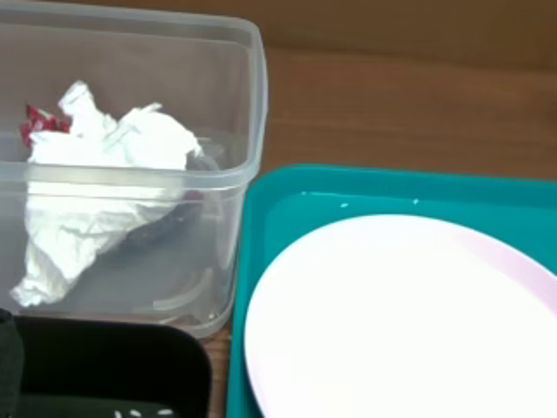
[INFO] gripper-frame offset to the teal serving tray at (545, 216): Right: 18.0 cm, down: 15.3 cm, forward: 26.7 cm.
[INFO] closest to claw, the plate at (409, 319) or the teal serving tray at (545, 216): The plate.
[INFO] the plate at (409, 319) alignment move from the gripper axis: Right: 6.3 cm, down: 14.7 cm.
